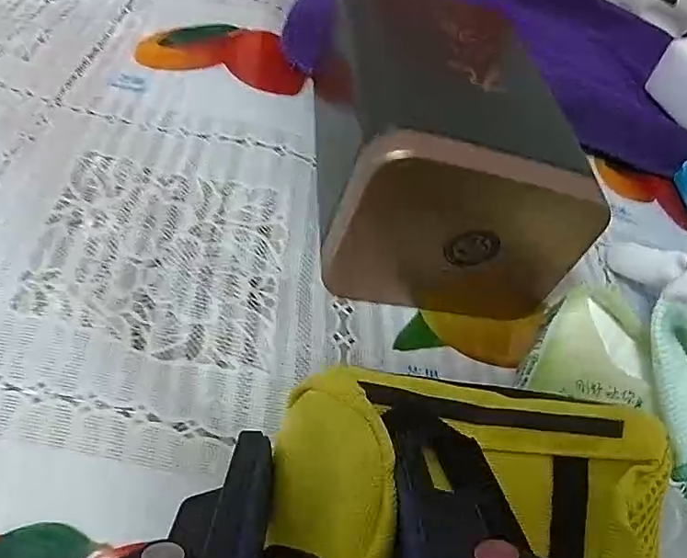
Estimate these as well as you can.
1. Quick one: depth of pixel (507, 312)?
about 19.5 centimeters
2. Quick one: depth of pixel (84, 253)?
about 16.2 centimeters
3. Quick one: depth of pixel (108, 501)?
about 12.2 centimeters
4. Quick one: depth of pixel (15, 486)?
about 11.6 centimeters
